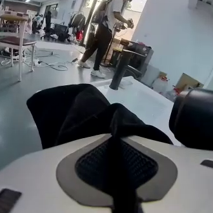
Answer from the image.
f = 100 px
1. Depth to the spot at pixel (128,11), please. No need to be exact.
2.27 m
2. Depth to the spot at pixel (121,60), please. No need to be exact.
0.36 m
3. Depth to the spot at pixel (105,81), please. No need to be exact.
0.44 m
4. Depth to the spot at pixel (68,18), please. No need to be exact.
3.59 m
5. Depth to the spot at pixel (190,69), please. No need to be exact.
1.75 m
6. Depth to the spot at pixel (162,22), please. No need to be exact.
1.67 m
